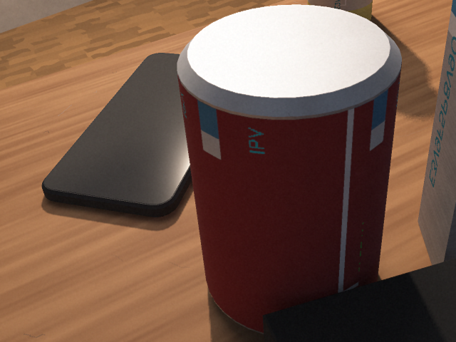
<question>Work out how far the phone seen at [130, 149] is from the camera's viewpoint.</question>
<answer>33.9 cm</answer>
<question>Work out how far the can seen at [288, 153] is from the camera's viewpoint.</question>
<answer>18.4 cm</answer>
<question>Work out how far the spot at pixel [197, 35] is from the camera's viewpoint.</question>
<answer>21.3 cm</answer>
